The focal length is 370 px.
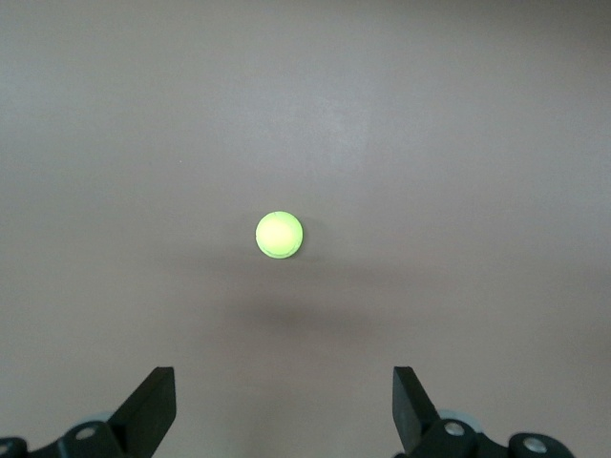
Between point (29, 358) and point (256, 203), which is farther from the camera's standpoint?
point (29, 358)

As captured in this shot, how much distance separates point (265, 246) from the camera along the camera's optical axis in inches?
20.65

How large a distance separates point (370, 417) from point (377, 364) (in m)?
0.09

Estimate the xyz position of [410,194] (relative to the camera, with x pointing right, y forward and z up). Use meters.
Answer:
(0.151, 0.544, 0.057)

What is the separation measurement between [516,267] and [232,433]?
0.52m

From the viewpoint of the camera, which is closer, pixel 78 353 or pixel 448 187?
pixel 448 187

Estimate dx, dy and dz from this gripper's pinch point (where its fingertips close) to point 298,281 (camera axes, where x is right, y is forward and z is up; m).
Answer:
(-0.005, 0.403, -0.012)

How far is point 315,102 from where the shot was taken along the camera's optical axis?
0.53m

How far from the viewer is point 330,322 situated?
57.4 centimetres

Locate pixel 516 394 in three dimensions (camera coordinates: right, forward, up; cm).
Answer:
(33.1, 58.2, -25.6)

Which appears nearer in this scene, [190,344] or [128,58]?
[128,58]

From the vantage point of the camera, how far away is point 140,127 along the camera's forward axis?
541 mm

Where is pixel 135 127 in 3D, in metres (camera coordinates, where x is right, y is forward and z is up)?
(-0.255, 0.541, 0.156)

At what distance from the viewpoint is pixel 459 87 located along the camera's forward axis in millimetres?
521

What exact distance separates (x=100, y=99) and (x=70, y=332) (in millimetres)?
367

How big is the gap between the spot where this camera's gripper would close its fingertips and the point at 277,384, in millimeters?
464

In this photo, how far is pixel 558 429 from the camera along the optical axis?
0.59m

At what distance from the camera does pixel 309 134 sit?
536mm

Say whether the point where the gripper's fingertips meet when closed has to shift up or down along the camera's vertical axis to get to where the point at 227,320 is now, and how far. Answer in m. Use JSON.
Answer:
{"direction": "down", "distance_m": 0.074}

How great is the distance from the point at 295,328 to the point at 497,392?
0.34m

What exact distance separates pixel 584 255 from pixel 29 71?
0.86 m

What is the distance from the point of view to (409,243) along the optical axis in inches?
21.83

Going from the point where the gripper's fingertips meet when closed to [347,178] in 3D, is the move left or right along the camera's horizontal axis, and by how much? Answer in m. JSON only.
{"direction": "right", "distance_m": 0.067}

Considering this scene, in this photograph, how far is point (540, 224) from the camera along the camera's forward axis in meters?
0.55

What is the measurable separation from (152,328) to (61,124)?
337mm
